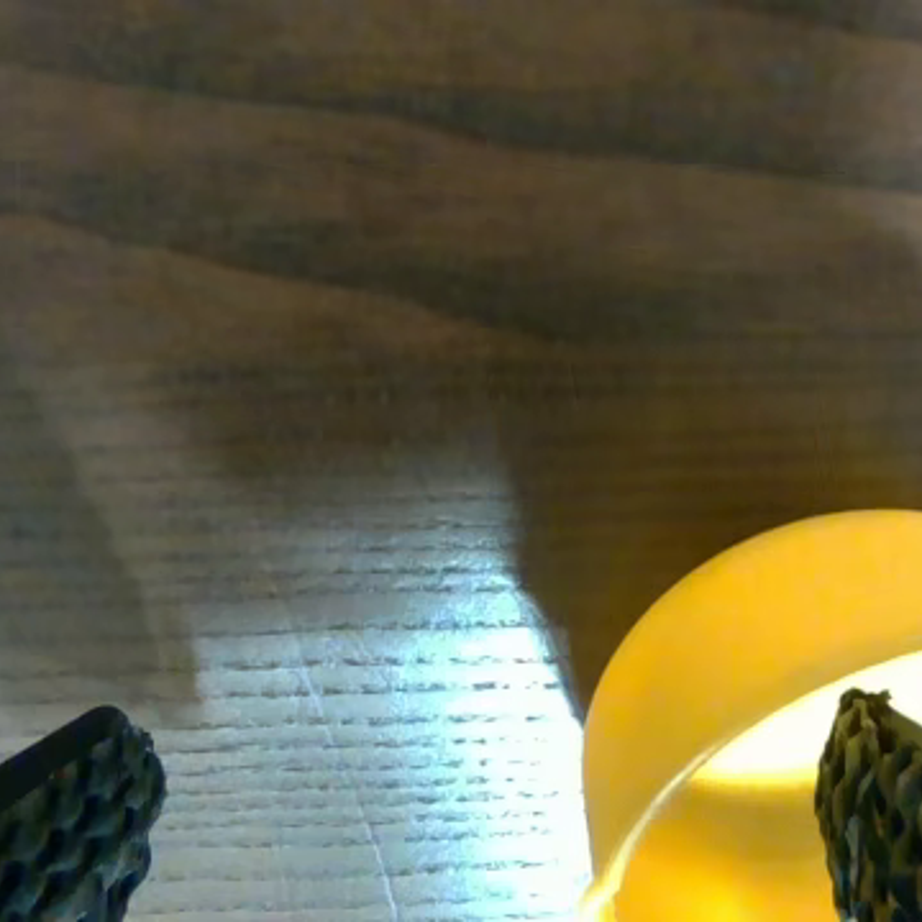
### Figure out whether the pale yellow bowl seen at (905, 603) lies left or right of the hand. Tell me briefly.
Confirmed: right.

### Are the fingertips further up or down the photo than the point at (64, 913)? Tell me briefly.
The fingertips are further up in the photo.

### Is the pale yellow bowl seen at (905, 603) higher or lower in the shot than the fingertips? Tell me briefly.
The pale yellow bowl seen at (905, 603) is higher in the shot.

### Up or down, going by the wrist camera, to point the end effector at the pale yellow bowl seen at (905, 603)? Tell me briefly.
In the picture, up.

